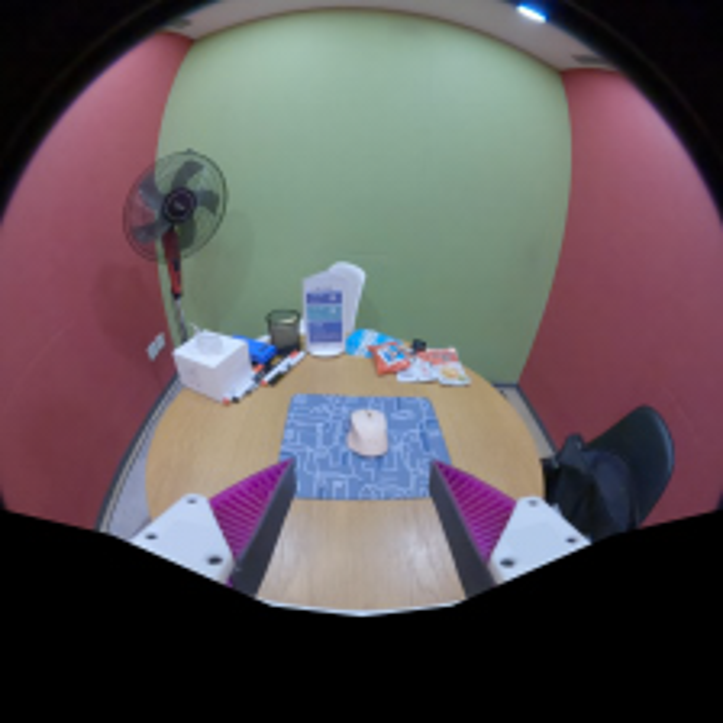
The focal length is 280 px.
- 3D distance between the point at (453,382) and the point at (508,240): 112.6 cm.
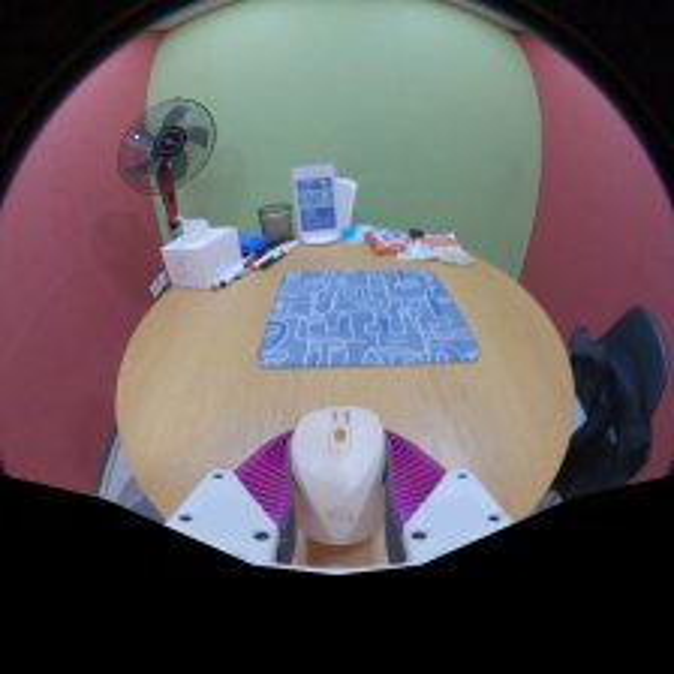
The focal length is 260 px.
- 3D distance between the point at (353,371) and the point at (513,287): 42.0 cm.
